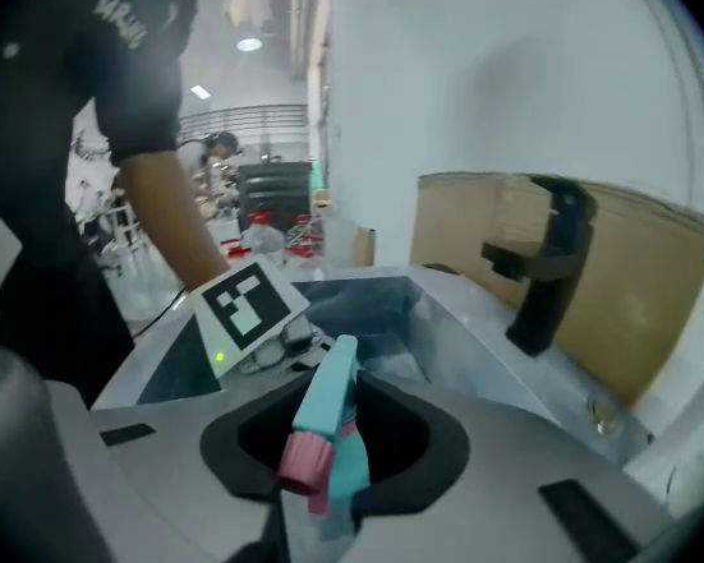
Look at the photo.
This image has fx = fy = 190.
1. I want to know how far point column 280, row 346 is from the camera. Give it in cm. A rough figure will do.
around 17 cm
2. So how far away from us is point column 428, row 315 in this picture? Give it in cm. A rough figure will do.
around 31 cm
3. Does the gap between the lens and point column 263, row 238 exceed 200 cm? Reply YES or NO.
NO
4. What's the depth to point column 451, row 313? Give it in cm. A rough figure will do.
around 26 cm
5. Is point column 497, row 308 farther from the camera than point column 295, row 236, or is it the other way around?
point column 295, row 236
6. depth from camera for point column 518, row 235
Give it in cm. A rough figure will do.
around 27 cm
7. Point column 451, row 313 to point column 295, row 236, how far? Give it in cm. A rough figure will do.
around 108 cm
